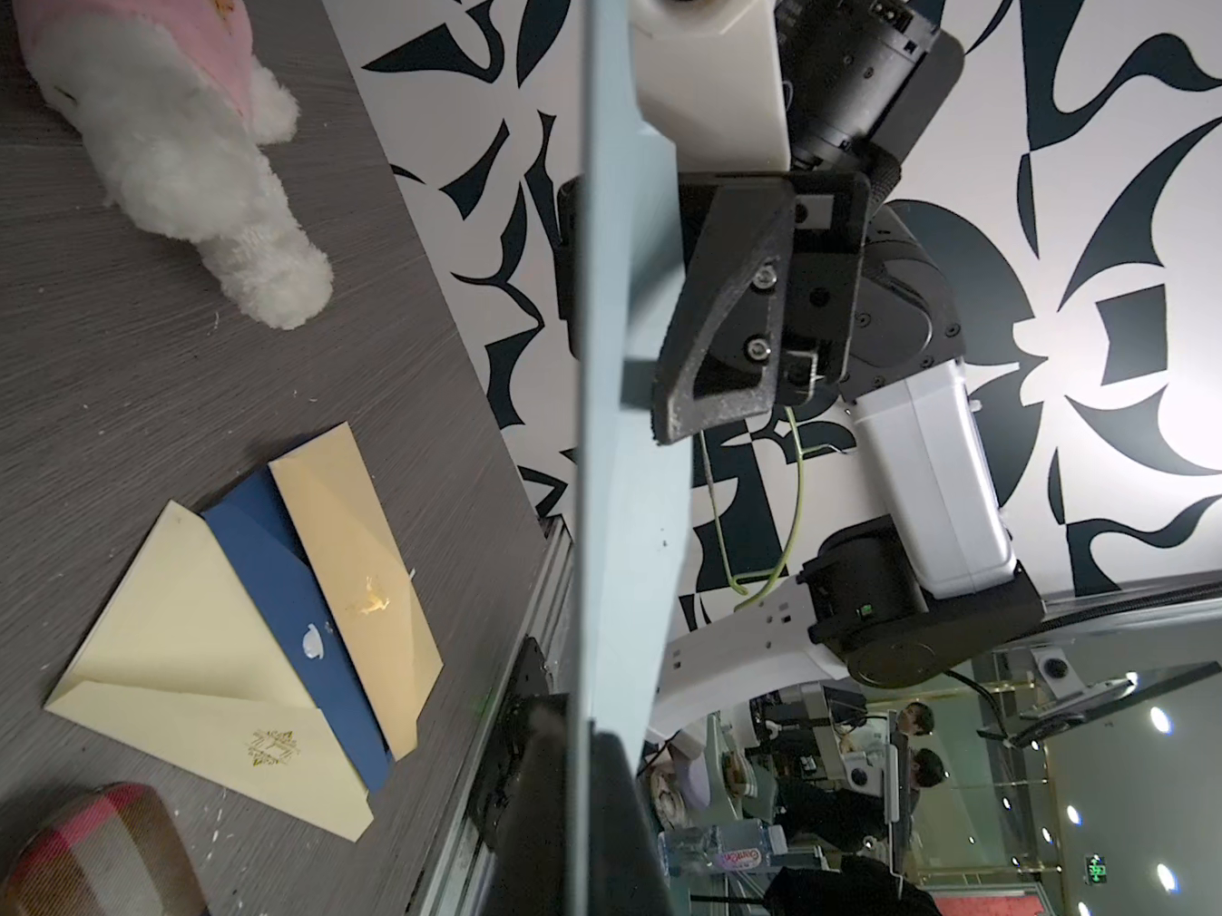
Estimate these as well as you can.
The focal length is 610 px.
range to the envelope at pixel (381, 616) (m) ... 0.43
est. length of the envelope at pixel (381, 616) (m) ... 0.21
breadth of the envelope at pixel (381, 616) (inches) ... 2
